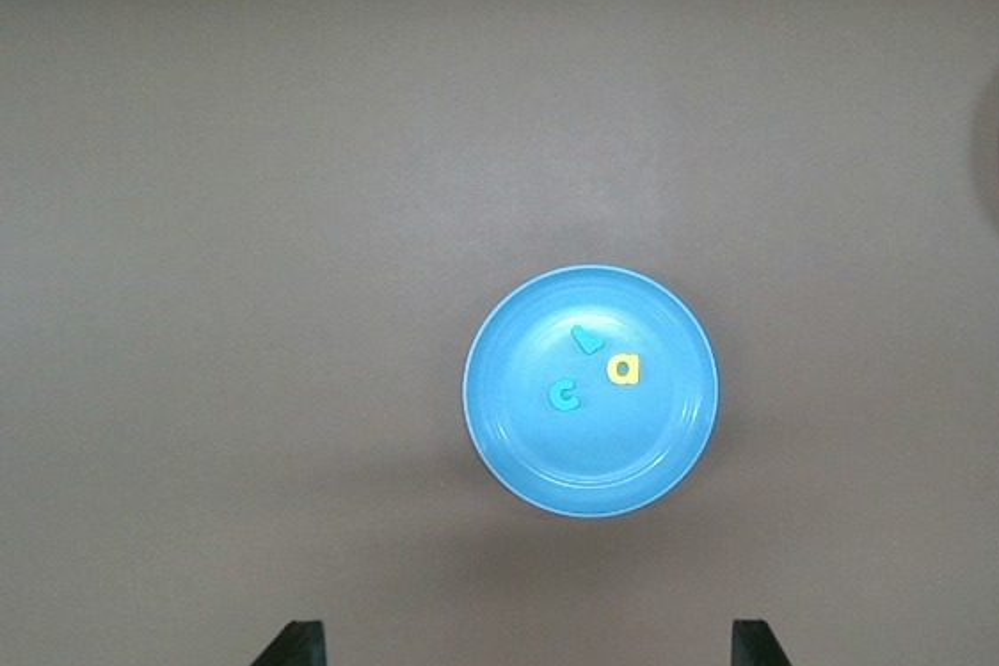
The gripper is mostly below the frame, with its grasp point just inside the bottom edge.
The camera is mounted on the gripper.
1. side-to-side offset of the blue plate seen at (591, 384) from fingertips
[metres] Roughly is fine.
0.02 m right, approximately.
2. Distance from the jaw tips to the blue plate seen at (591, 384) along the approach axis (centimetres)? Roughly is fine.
That'd be 39 cm.
